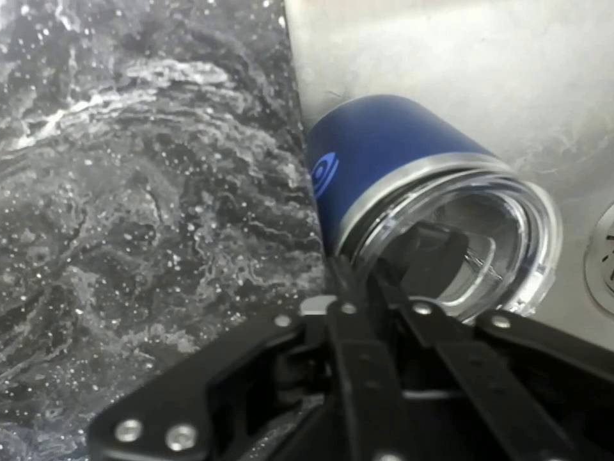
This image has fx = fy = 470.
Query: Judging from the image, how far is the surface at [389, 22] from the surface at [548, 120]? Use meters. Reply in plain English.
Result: The Euclidean distance from the surface at [389, 22] to the surface at [548, 120] measures 0.12 meters.
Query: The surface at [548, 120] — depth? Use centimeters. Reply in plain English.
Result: The depth of the surface at [548, 120] is 32 centimeters.
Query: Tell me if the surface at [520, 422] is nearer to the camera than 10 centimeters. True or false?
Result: true
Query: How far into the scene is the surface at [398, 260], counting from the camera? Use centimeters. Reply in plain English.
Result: Along the camera's viewing axis, the surface at [398, 260] is 17 centimeters out.
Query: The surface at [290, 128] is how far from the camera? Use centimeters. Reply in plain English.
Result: Along the camera's viewing axis, the surface at [290, 128] is 16 centimeters out.
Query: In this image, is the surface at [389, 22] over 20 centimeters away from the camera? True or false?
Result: true
